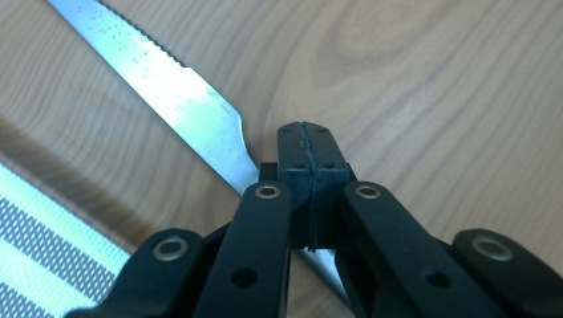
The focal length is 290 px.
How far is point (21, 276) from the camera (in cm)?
10.1
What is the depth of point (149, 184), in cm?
10.4
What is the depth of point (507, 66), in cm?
12.5
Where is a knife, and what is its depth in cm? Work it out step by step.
Location: (179, 100)
Edge pixels: (143, 99), (180, 63)
Apparent span = sqrt((180 - 143)^2 + (99 - 63)^2) = 52 px
Real span: about 1.9 cm
Distance from the camera = focal length * real span / apparent span = 290 * 1.9 / 52 = 10.6 cm
